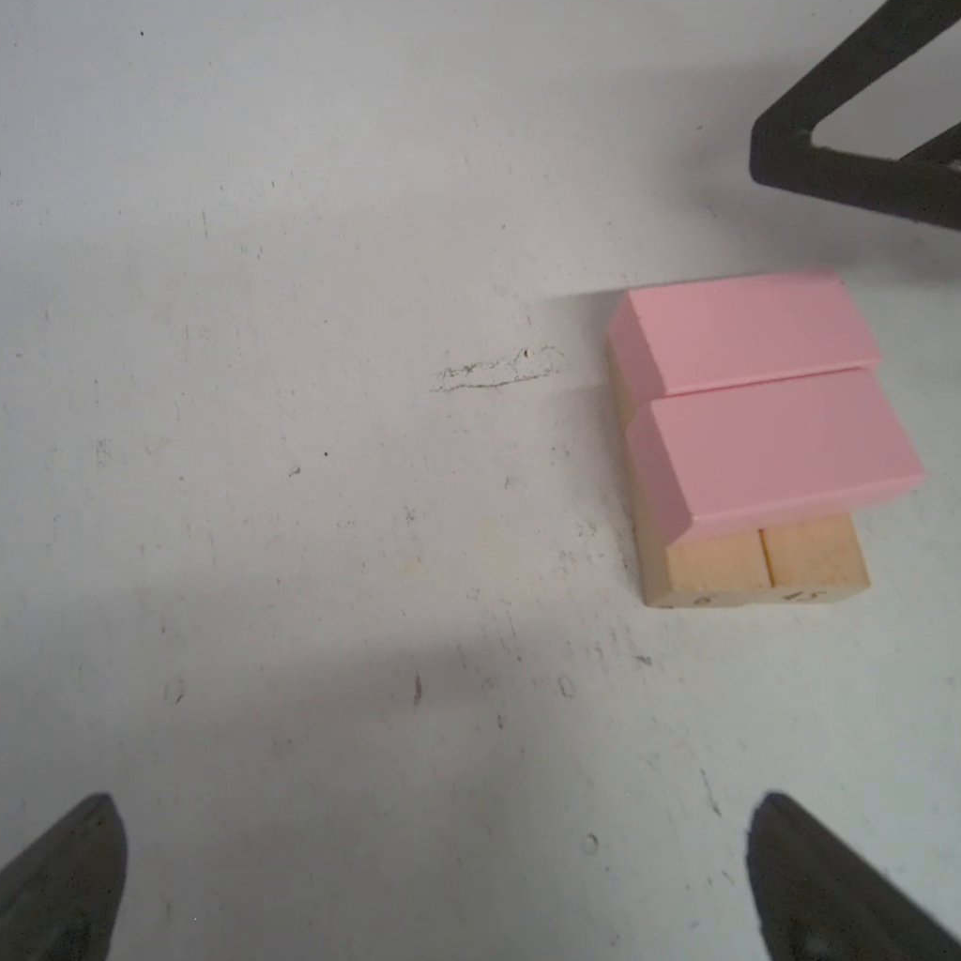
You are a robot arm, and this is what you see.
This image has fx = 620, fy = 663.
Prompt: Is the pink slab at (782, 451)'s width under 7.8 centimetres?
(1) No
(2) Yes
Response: (2)

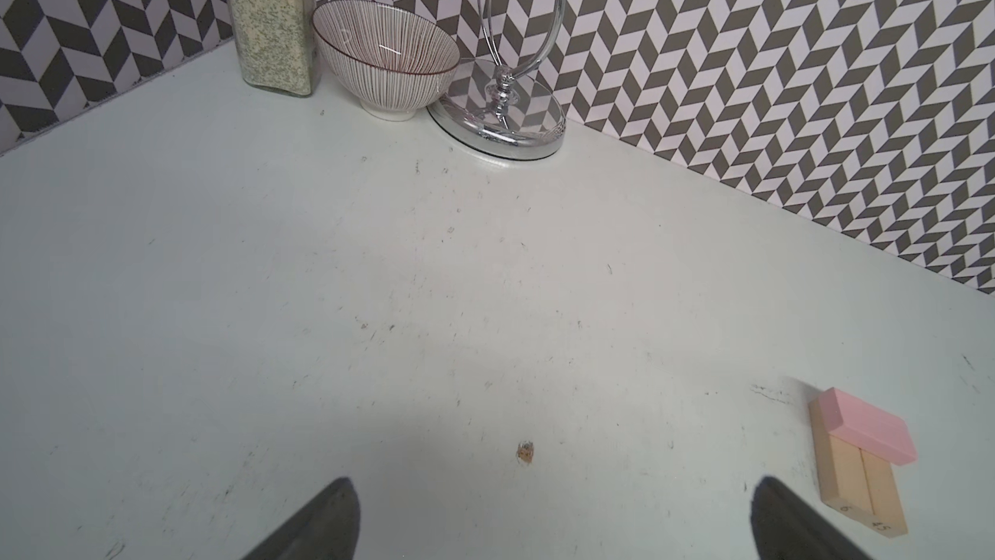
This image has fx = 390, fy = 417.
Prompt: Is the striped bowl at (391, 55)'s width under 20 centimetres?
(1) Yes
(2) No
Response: (1)

